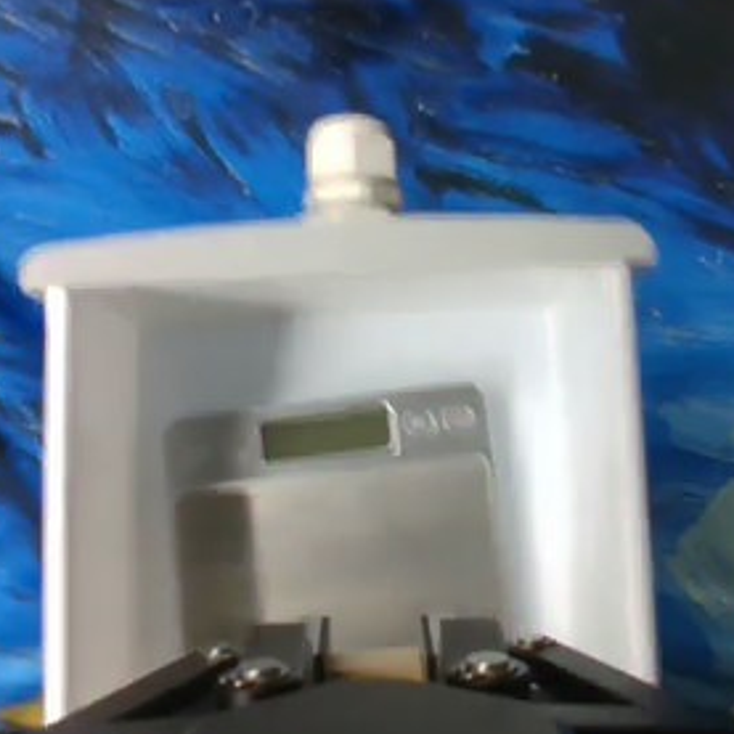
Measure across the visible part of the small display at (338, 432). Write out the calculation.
Physical size: about 4.1 cm
Edges: (264, 442), (390, 426)
Apparent size = sqrt((390 - 264)^2 + (442 - 426)^2) = 127 px
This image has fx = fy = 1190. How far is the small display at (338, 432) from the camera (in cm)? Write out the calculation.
Depth = focal length * physical size / apparent size = 1190 * 4.1 / 127 = 38.4 cm
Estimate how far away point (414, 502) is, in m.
0.38
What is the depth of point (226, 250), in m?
0.32
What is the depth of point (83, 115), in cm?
51.1
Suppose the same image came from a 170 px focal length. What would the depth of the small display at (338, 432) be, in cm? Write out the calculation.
Depth = focal length * physical size / apparent size = 170 * 4.1 / 127 = 5.5 cm
